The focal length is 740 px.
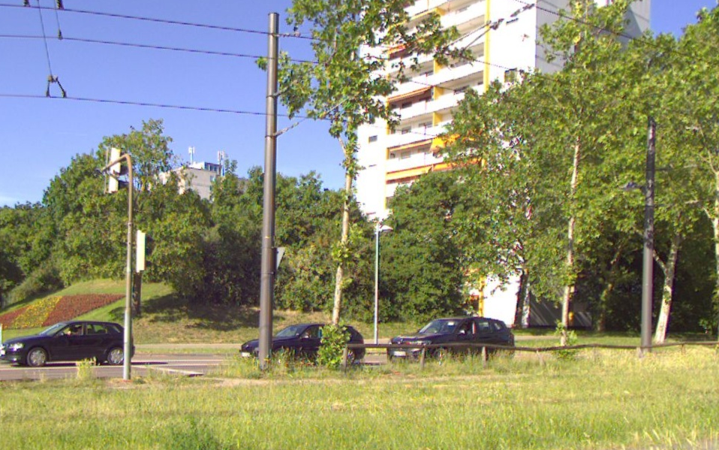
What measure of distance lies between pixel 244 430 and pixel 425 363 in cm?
1257

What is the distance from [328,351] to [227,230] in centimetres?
2938

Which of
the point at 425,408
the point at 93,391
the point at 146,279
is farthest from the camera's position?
the point at 146,279

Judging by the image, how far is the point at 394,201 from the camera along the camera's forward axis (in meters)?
57.2

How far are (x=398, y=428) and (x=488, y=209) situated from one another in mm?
49319

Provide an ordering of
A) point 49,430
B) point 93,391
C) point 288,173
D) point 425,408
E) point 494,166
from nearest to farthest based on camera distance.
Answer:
point 49,430 → point 425,408 → point 93,391 → point 494,166 → point 288,173

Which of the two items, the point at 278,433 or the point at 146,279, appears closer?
the point at 278,433

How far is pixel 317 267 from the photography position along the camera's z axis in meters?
49.9

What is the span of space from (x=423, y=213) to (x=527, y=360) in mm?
31786

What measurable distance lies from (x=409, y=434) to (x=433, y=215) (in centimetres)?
4571

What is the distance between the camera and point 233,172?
2384 inches

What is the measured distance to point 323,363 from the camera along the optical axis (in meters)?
18.2

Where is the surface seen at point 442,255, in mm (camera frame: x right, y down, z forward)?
(5673, 2119, 53746)

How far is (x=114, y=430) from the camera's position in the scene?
718cm

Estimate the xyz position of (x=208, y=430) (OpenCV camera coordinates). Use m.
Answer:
(-1.38, 1.81, 6.55)

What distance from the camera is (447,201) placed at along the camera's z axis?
184ft

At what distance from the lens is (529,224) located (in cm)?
6025

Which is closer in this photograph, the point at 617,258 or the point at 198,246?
the point at 198,246

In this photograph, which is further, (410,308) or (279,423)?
(410,308)

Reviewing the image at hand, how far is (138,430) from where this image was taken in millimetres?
7198

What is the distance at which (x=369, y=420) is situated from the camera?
804cm

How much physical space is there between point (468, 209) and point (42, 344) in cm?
3602

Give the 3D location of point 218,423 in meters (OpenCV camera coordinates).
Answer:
(-1.31, 1.77, 6.66)
